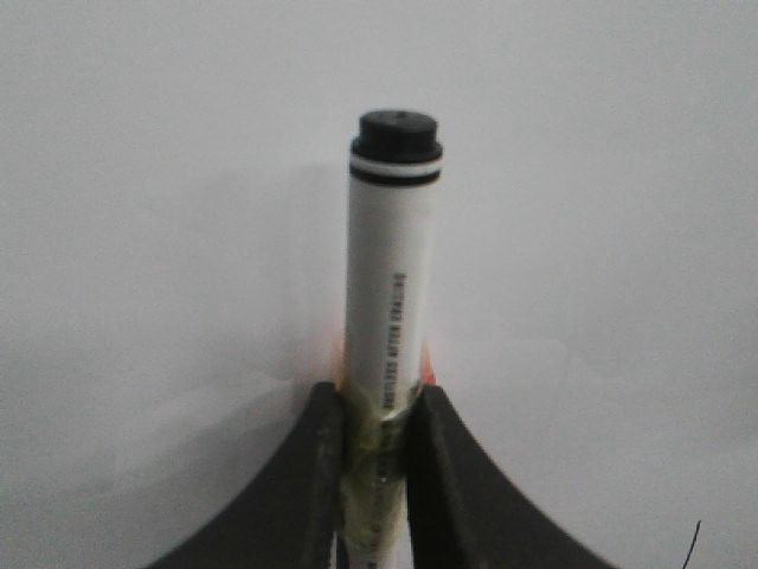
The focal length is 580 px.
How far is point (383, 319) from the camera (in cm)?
9.3
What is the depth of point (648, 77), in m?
0.144
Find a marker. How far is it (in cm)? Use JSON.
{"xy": [396, 153], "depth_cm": 8.2}
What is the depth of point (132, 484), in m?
0.132
